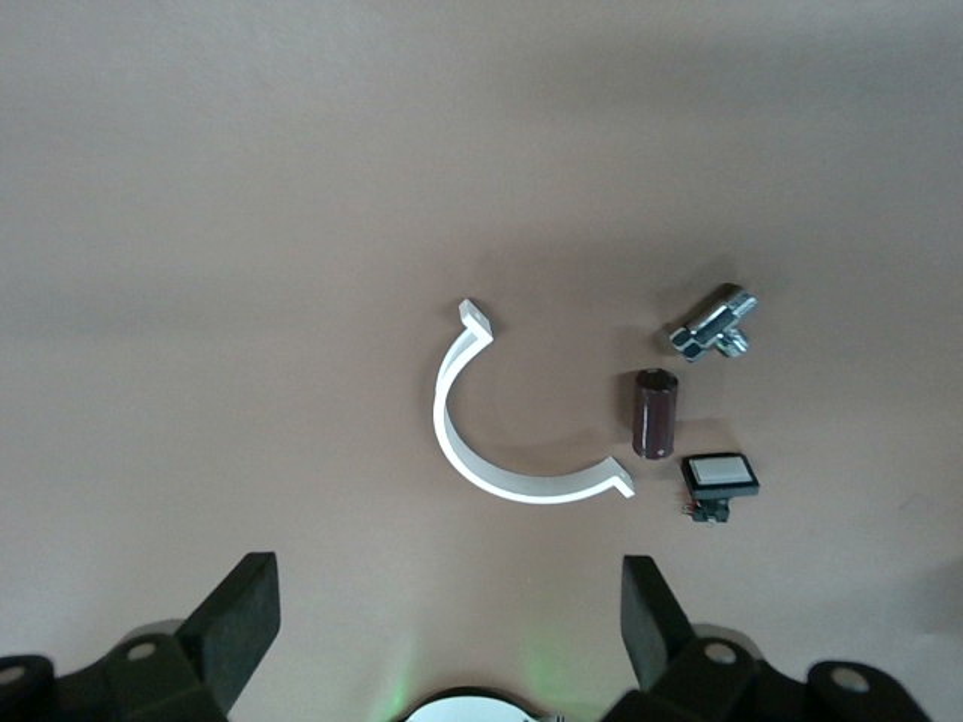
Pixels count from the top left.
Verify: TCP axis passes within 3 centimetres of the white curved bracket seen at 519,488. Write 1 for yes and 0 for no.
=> 0
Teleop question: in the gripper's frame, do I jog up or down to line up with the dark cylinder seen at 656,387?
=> In gripper coordinates, the vertical direction toward the dark cylinder seen at 656,387 is up.
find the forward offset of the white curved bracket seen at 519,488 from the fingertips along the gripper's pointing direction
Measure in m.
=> About 0.286 metres along the axis.
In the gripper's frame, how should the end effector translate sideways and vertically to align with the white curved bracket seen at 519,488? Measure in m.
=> The gripper should go 0.036 metres to the right and 0.057 metres down.
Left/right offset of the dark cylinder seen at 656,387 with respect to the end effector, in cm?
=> 12.7 centimetres to the right.
